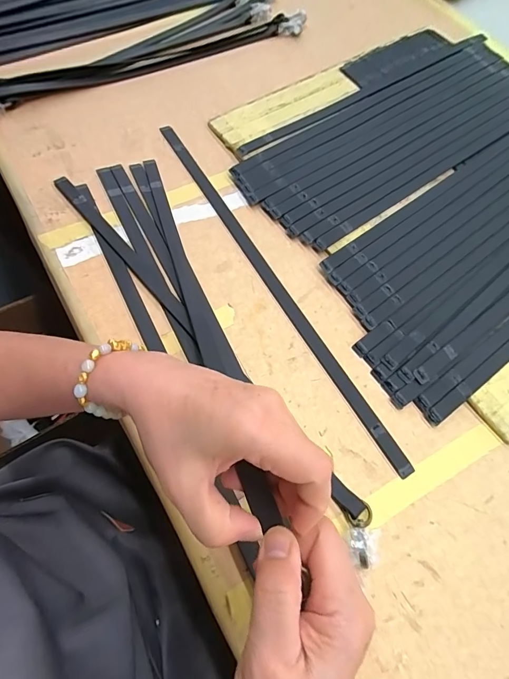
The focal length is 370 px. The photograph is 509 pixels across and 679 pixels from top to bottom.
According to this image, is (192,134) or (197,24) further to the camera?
(197,24)

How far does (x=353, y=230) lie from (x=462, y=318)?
15.9 centimetres

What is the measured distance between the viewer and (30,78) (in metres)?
0.49

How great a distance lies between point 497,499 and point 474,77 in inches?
23.98

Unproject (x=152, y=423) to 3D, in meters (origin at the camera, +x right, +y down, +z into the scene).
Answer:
(-0.059, 0.048, 0.213)

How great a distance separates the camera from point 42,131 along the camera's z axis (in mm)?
476

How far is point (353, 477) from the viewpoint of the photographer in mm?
337

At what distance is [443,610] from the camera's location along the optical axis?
29.9 cm

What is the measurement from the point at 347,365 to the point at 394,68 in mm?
504

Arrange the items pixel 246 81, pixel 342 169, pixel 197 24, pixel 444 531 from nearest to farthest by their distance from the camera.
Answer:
pixel 444 531, pixel 342 169, pixel 246 81, pixel 197 24

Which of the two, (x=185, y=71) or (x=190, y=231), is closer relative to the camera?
(x=190, y=231)

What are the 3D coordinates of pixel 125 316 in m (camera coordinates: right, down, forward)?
(-0.133, -0.024, 0.381)

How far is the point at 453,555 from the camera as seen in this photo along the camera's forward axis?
315 mm

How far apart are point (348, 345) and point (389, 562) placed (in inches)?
7.81

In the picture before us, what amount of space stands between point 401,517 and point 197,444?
22.9cm

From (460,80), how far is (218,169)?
40.9 centimetres

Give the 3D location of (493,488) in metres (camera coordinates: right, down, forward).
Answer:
(0.220, 0.136, 0.340)

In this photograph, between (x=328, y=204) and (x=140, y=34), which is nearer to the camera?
(x=328, y=204)

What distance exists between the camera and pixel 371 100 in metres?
0.54

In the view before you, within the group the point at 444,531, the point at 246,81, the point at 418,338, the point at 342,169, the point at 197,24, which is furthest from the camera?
the point at 197,24

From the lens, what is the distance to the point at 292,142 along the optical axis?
49.6cm

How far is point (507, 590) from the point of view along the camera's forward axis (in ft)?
1.01

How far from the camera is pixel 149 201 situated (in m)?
0.45
